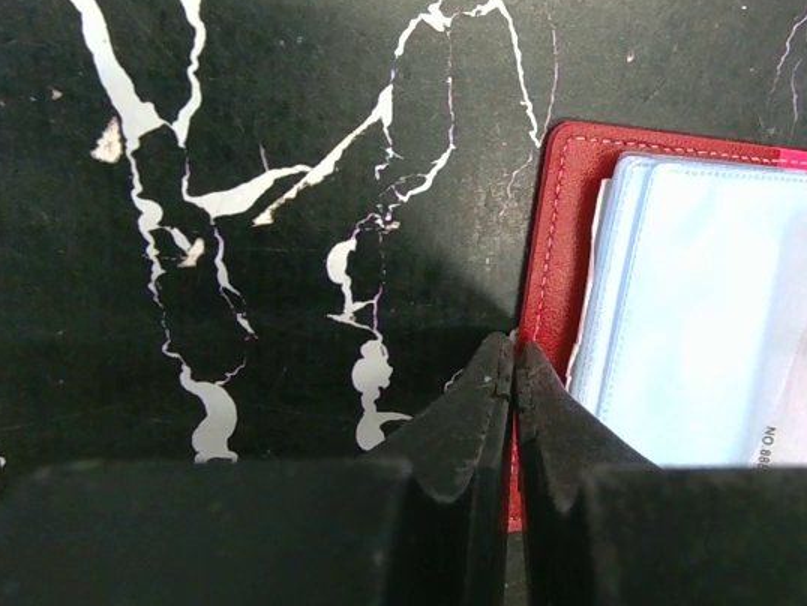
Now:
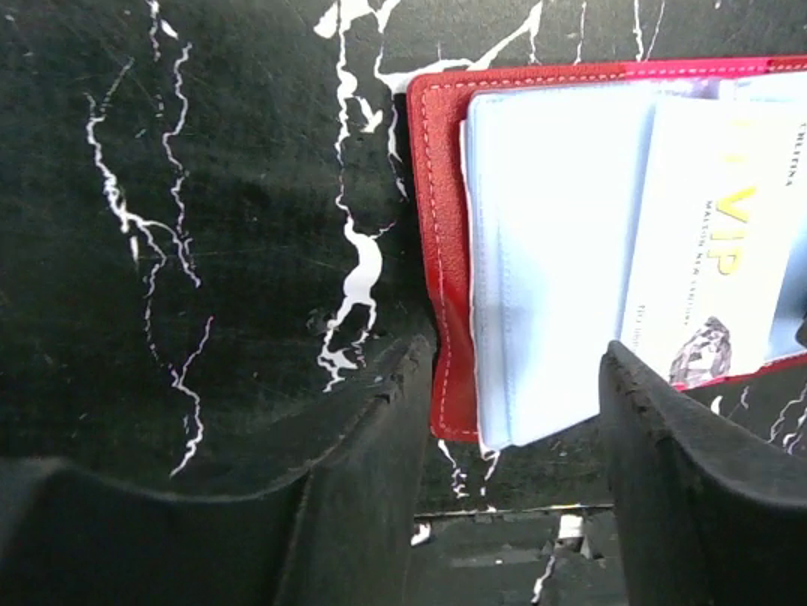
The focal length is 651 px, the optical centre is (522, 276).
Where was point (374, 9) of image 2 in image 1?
[167, 121]
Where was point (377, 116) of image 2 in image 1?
[196, 246]
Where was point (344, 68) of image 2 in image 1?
[141, 195]
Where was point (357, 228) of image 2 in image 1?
[197, 376]
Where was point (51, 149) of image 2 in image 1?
out of view
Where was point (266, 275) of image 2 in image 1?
[89, 442]
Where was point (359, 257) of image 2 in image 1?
[205, 407]
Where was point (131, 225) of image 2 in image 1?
out of view
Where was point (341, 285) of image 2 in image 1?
[189, 441]
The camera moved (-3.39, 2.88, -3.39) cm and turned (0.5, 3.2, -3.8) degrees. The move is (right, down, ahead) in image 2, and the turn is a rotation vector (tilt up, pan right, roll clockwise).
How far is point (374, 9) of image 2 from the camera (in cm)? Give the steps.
Match in image 1: (167, 121)
Lens distortion: small
Corrected for the turn = (167, 121) rotated by (-0.5, -3.2, 3.8) degrees = (131, 97)
Shift in x = 131 - 374 = -243 px
Pixels from centre = 131 - 522 = -391 px
Depth = (focal length × move right - pixels from centre × move ahead) / shift = (651 × (-3.39) - (-391) × (-3.39)) / (-243) = (-2206.89 - 1325.49) / (-243) = -3532.38 / (-243) = 14.5 cm
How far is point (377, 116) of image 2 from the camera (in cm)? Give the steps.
Match in image 1: (196, 246)
Lens distortion: small
Corrected for the turn = (196, 246) rotated by (-0.5, -3.2, 3.8) degrees = (152, 227)
Shift in x = 152 - 377 = -225 px
Pixels from centre = 152 - 522 = -370 px
Depth = (focal length × move right - pixels from centre × move ahead) / shift = (651 × (-3.39) - (-370) × (-3.39)) / (-225) = (-2206.89 - 1254.3) / (-225) = -3461.19 / (-225) = 15.4 cm
